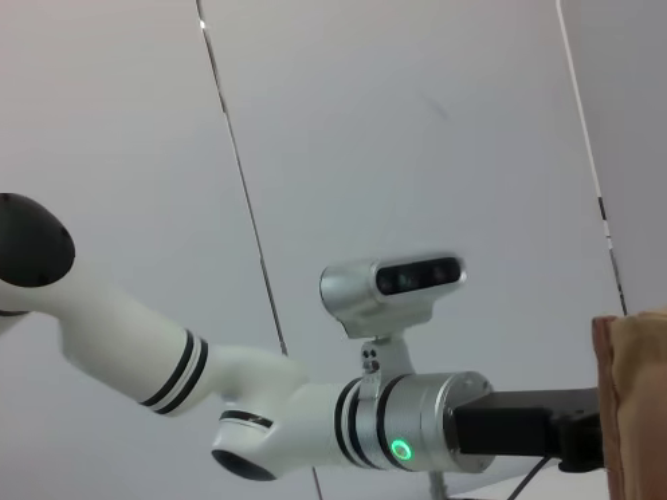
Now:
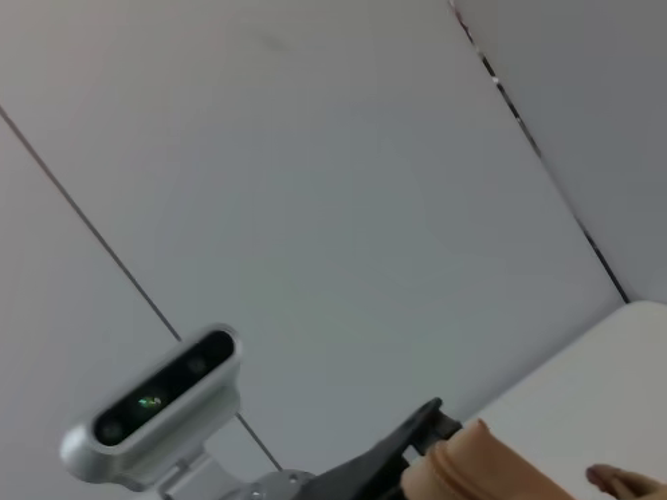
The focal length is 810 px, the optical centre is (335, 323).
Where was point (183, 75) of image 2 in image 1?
[369, 117]
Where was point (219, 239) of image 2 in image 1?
[345, 252]
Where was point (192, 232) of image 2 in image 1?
[326, 237]
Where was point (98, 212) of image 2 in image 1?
[261, 192]
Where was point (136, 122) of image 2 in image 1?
[319, 136]
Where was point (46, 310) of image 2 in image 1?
[186, 251]
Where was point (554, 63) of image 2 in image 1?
out of view
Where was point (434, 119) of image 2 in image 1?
[549, 228]
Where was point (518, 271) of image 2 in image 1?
[577, 380]
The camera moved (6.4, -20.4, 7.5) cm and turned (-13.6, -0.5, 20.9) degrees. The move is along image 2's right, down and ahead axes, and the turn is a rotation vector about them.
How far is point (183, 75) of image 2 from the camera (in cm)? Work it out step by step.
Same point in image 1: (369, 117)
Lens distortion: small
Without the rotation = (369, 117) rotated by (13.6, 0.5, -20.9) degrees = (259, -101)
Disparity in y = -101 - 75 = -176 px
Pixels from centre = -101 - 323 = -424 px
Depth = (focal length * move down - pixels from centre * move ahead) / disparity = (810 * (-20.4) - (-424) * 7.5) / (-176) = (-16524 - (-3180)) / (-176) = -13344 / (-176) = 75.8 cm
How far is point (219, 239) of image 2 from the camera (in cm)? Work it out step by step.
Same point in image 1: (345, 252)
Lens distortion: small
Without the rotation = (345, 252) rotated by (13.6, 0.5, -20.9) degrees = (289, 55)
Disparity in y = 55 - 239 = -184 px
Pixels from centre = 55 - 323 = -268 px
Depth = (focal length * move down - pixels from centre * move ahead) / disparity = (810 * (-20.4) - (-268) * 7.5) / (-184) = (-16524 - (-2010)) / (-184) = -14514 / (-184) = 78.9 cm
